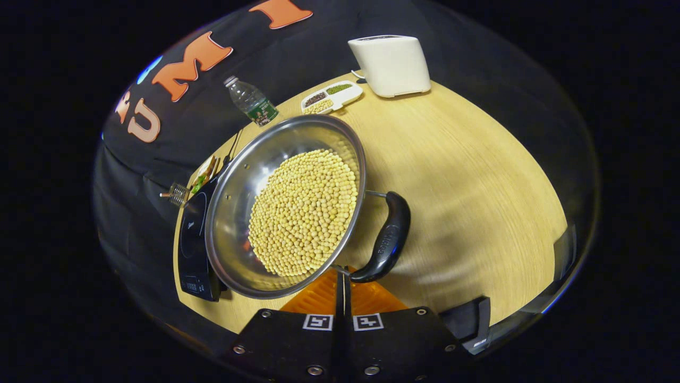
how far behind the surface at (237, 176), depth-wise, is the surface at (363, 112)?
=> The depth gap between the surface at (237, 176) and the farther surface at (363, 112) is 0.042 m.
For the log: distance between the counter located at (467, 181) and the surface at (313, 111)?
=> Measured in 3D, the distance from the counter located at (467, 181) to the surface at (313, 111) is 0.333 m.
Is the surface at (373, 109) less than 0.14 m out from the lens? True or false?
=> false
distance from camera to the counter located at (467, 181)?
=> From the lens, the counter located at (467, 181) is about 0.157 m away.
Quick check: how far is the surface at (373, 109) from the surface at (424, 265)?
=> The direct distance between the surface at (373, 109) and the surface at (424, 265) works out to 0.309 m.
Please tell me the depth of the surface at (424, 265) as seen from the camera.
=> The distance from the camera to the surface at (424, 265) is 0.138 m.
